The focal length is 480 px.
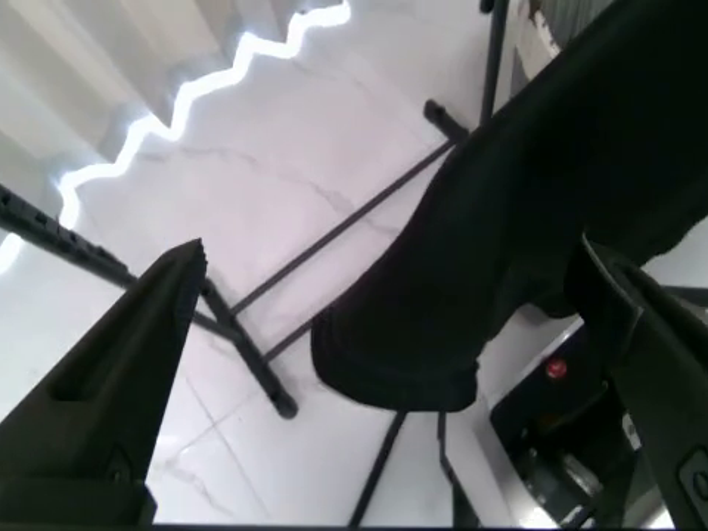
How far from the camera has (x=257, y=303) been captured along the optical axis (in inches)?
44.64

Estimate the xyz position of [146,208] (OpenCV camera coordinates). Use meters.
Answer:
(-0.555, -0.152, 1.276)

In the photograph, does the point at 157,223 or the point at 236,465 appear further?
the point at 157,223

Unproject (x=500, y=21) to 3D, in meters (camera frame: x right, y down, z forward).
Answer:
(0.238, -0.397, 0.784)

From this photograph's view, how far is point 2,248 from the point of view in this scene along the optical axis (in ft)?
4.22

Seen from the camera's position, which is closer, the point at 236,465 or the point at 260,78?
the point at 236,465

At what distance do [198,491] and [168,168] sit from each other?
82.4 cm

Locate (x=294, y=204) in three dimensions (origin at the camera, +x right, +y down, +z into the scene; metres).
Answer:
(-0.152, -0.155, 1.218)

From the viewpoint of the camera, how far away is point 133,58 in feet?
4.16

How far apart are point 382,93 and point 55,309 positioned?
1019 millimetres

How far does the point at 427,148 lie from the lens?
48.09 inches

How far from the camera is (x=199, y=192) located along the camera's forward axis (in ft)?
4.17

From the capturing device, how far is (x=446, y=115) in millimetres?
1206

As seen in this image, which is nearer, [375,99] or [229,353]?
[229,353]

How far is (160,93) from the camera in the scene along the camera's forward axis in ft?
4.52

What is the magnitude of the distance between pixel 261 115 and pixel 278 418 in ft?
2.65

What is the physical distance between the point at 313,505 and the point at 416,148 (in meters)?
0.86

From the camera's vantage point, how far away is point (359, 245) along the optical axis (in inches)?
45.38

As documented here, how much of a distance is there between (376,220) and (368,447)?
0.52 m

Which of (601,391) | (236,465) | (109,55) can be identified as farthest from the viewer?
(109,55)

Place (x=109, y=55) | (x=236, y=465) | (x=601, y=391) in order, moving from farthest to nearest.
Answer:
1. (x=109, y=55)
2. (x=236, y=465)
3. (x=601, y=391)

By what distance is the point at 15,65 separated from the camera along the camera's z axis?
42.49 inches

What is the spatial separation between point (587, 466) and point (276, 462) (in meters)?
0.59
